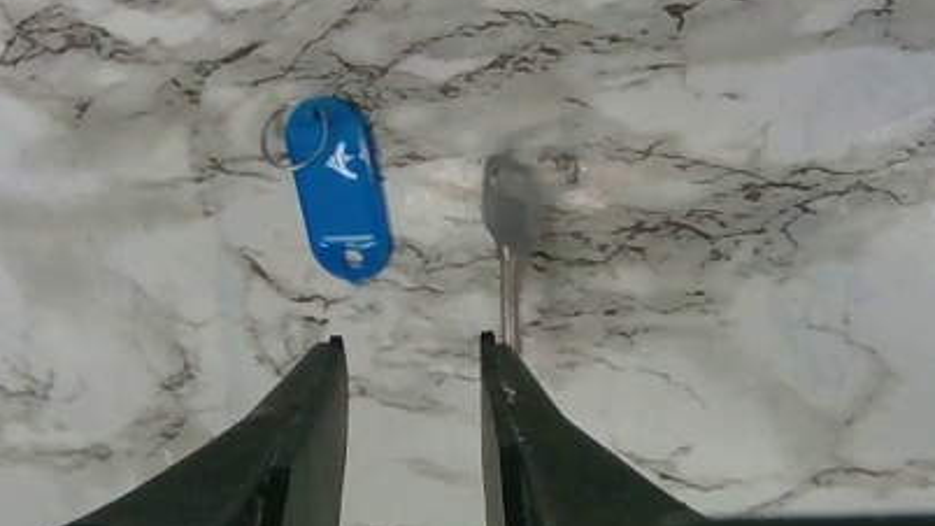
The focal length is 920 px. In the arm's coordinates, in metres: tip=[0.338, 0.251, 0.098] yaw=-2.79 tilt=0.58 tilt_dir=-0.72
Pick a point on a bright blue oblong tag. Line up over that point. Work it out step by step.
Bright blue oblong tag: at (329, 138)
Going straight down, the gripper lands at: (526, 211)
Gap right in the image ≈ -0.050 m
Gap up in the image ≈ 0.016 m
Image right, in the arm's axes = (cos(yaw), sin(yaw)) = (cos(-2.79), sin(-2.79)) = (-0.939, -0.344)
Image up, in the arm's axes = (-sin(yaw), cos(yaw)) = (0.344, -0.939)
Move = gap right × image right + gap up × image up = -0.050 × (-0.939, -0.344) + 0.016 × (0.344, -0.939) = (0.052, 0.002) m
Goal = tip + move = (0.338, 0.251) + (0.052, 0.002) = (0.390, 0.253) m
Distance to move = √(0.052² + 0.002²) = 0.052 m
Lined up before moving (within 0.02 m)? 0.052 ≥ 0.02, so no
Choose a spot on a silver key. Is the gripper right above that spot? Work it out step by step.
Silver key: at (508, 189)
Going straight down, the gripper lands at: (526, 211)
Gap right in the image ≈ -0.004 m
Gap up in the image ≈ 0.006 m
Image right, in the arm's axes = (cos(yaw), sin(yaw)) = (cos(-2.79), sin(-2.79)) = (-0.939, -0.344)
Image up, in the arm's axes = (-sin(yaw), cos(yaw)) = (0.344, -0.939)
Move = gap right × image right + gap up × image up = -0.004 × (-0.939, -0.344) + 0.006 × (0.344, -0.939) = (0.006, -0.004) m
Goal = tip + move = (0.338, 0.251) + (0.006, -0.004) = (0.344, 0.247) m
Distance to move = √(0.006² + (-0.004)²) = 0.007 m
Lined up (within 0.02 m)? 0.007 < 0.02, so yes
